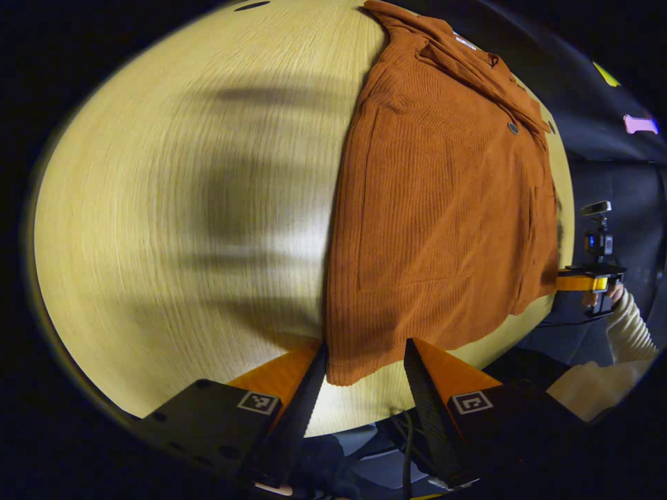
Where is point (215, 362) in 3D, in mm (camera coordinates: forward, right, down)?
(122, -88, 87)

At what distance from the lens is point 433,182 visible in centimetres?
14.7

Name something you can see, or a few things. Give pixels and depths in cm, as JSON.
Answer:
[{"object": "rust-orange corduroy shirt", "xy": [440, 222], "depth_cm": 15.2}, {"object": "pale wooden table", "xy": [191, 208], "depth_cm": 11.1}]

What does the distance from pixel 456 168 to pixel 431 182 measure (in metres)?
0.036

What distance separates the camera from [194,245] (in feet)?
0.374

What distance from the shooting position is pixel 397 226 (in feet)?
0.467

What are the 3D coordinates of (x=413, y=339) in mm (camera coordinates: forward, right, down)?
(130, 52, 69)

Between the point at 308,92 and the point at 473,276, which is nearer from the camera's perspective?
the point at 308,92

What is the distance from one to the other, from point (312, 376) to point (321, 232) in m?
0.095

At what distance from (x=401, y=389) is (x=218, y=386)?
0.192 metres

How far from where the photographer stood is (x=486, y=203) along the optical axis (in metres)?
0.175

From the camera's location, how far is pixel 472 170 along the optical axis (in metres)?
0.161

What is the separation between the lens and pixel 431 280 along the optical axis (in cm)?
16.1

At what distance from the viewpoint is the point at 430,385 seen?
8.0 cm

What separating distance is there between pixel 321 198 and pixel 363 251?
46 mm

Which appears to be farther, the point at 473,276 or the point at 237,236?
the point at 473,276

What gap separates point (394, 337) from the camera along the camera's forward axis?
0.154m
